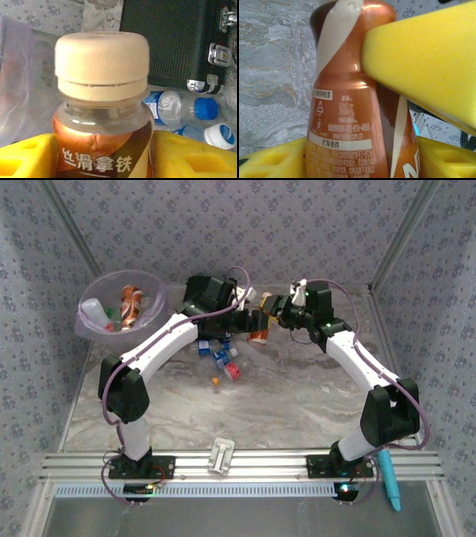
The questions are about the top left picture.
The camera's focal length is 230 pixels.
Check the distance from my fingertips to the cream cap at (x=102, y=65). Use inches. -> 1.6 in
